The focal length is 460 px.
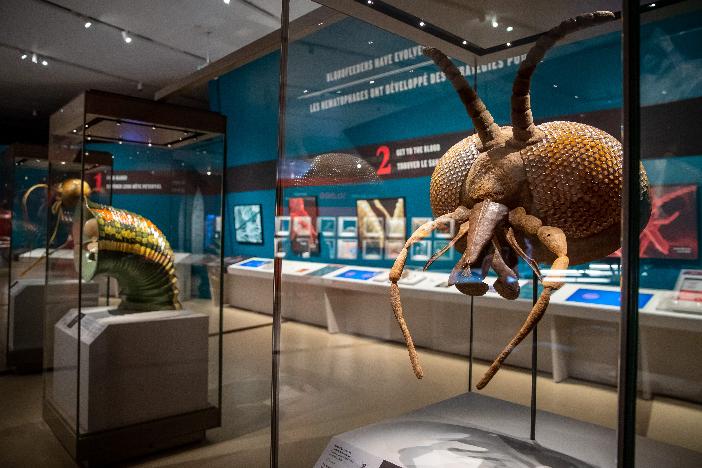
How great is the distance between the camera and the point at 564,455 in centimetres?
98

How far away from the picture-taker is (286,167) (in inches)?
57.0

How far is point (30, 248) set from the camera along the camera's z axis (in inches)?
136

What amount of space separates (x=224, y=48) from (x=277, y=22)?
0.78 meters

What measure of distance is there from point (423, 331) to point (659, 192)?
809mm

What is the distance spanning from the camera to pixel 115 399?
2221 mm

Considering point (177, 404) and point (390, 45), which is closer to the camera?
point (390, 45)

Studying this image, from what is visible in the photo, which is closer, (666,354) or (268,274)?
(666,354)

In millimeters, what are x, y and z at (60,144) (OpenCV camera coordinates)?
(-1582, -490, 2533)

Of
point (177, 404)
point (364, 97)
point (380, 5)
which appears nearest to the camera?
point (380, 5)

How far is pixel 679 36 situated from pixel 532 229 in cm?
36

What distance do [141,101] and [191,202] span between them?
56 cm

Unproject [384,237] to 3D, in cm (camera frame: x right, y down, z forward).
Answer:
(10, 1, 141)

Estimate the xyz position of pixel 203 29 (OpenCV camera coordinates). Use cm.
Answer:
(-132, -184, 415)

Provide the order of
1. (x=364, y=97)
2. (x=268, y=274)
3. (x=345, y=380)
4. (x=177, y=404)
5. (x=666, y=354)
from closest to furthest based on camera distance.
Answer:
(x=666, y=354)
(x=364, y=97)
(x=345, y=380)
(x=177, y=404)
(x=268, y=274)

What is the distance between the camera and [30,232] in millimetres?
3405

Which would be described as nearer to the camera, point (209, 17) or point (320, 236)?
point (320, 236)

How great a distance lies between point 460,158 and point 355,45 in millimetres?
658

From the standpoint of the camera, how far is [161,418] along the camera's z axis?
2340 millimetres

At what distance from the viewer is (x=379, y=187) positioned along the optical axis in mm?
1393

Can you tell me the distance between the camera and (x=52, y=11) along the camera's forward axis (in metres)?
3.05

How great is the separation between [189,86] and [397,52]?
2.47m

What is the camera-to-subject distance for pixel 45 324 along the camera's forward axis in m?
2.75
